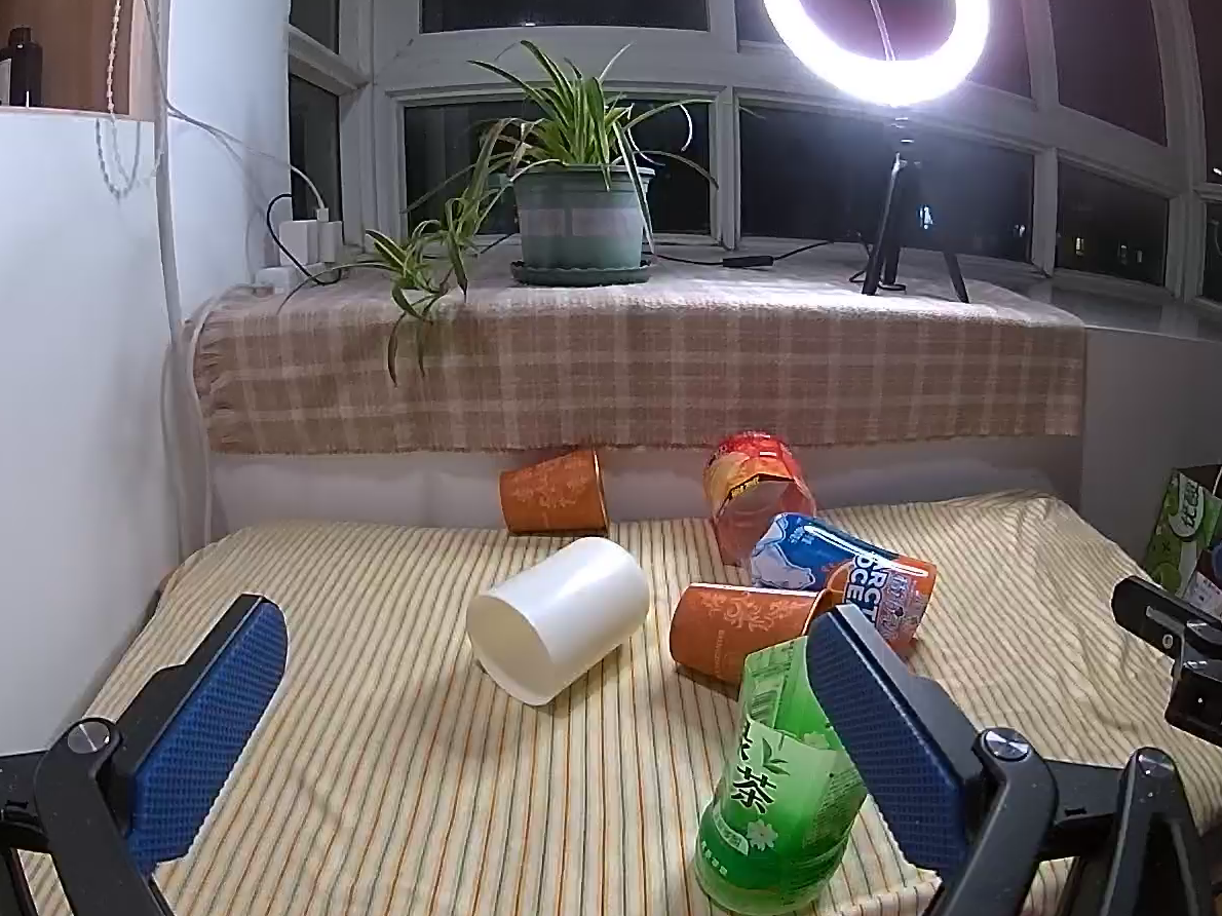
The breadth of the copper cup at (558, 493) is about 8 cm.
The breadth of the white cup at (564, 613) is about 7 cm.
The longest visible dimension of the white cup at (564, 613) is 11 cm.
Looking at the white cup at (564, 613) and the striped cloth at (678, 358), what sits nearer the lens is the white cup.
